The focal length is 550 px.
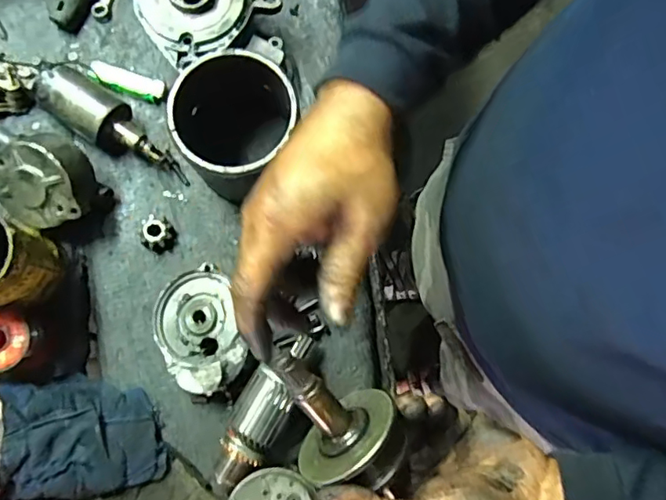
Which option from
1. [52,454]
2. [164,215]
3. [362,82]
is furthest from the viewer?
[164,215]

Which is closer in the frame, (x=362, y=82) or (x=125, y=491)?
(x=362, y=82)

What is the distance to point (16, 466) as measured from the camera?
0.463 metres

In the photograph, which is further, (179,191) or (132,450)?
(179,191)

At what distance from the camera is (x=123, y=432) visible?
0.497 meters

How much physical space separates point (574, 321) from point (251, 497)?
26.3 centimetres

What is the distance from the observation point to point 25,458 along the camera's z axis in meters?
0.466

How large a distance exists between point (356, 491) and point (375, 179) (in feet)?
0.545

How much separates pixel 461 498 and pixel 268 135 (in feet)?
1.313

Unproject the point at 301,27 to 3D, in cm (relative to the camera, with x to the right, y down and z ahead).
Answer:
(-3.4, -24.1, 59.7)

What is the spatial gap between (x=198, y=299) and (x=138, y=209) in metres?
0.117

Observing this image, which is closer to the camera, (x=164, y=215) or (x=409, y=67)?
(x=409, y=67)

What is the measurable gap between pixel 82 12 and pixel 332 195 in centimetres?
46.5

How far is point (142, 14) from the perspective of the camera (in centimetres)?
52.2

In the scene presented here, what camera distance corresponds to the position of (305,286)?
1.173ft

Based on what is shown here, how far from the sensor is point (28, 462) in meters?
0.467

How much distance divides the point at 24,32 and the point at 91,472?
449 mm

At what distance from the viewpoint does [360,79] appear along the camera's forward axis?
323mm

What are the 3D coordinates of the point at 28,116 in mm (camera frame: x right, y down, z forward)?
(-309, -136, 562)

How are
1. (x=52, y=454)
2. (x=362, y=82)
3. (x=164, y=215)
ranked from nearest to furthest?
(x=362, y=82), (x=52, y=454), (x=164, y=215)

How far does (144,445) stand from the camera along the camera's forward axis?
495 millimetres

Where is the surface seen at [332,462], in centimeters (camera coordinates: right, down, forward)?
(0.0, 11.5, 29.9)

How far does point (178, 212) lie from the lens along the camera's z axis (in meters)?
0.560
